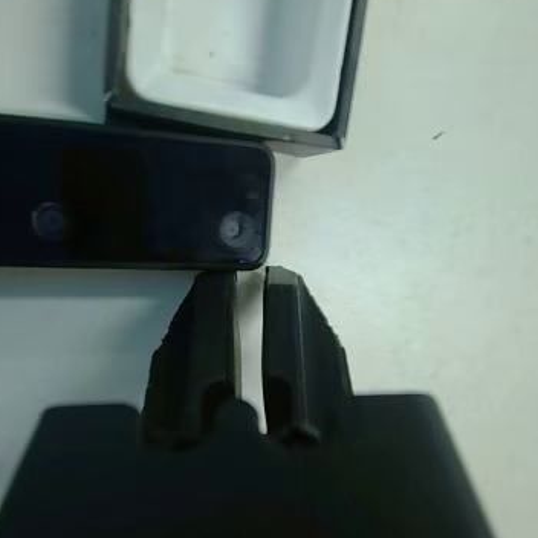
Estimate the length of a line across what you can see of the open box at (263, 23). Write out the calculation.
Physical size ≈ 4.4 cm
Edge pixels: (112, 13), (362, 30)
Apparent size = √((362 - 112)² + (30 - 13)²) = 251 px
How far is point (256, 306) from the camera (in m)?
0.12
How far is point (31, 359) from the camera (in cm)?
10.1
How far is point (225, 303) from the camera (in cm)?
9.4
